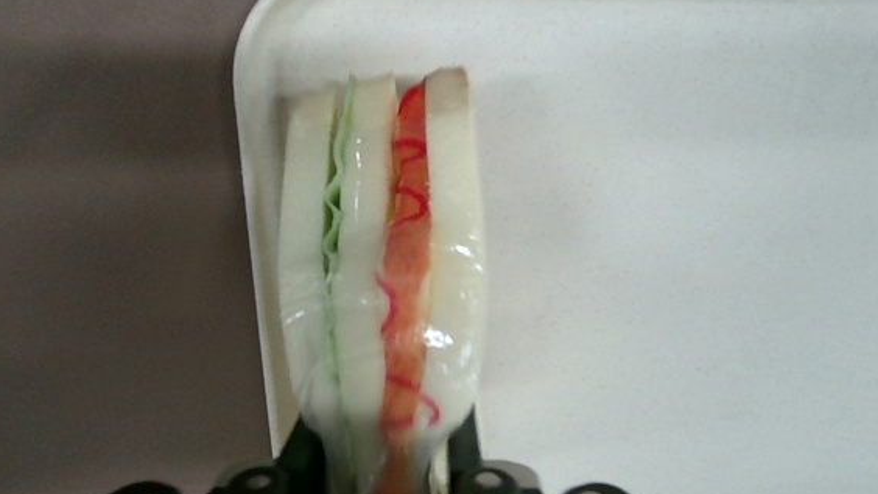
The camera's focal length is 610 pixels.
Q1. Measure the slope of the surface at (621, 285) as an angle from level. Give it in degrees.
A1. 0

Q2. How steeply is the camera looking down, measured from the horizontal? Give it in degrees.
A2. 69

